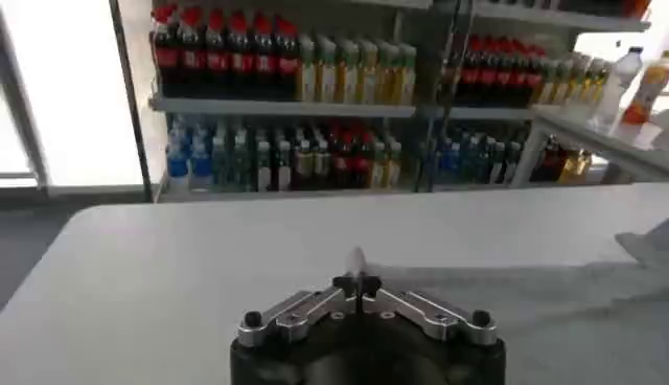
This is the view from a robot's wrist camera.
Quick sanity check: the spot at column 321, row 143 more than 3.1 feet out from the camera? Answer: Yes.
Of the two, the spot at column 157, row 216 and the spot at column 199, row 329, which one is farther back? Answer: The spot at column 157, row 216.
What's the z-distance of the spot at column 107, row 63 from the camera? Measure in feet. Answer: Approximately 4.9 feet.
the depth at the spot at column 463, row 168? Measure in feet. Answer: Approximately 4.7 feet.
Say how far the spot at column 199, row 329 is from the spot at column 418, row 119. Measure in feet. Answer: Approximately 3.8 feet.
Which is the far one, the spot at column 418, row 119 or the spot at column 93, row 299? Answer: The spot at column 418, row 119.
From the spot at column 93, row 299, how far is the spot at column 157, row 216? Measure in feet. Answer: Approximately 0.4 feet.
Distance of the spot at column 107, row 63 relative to the spot at column 321, row 143? Measure in feet. Answer: Approximately 3.4 feet.
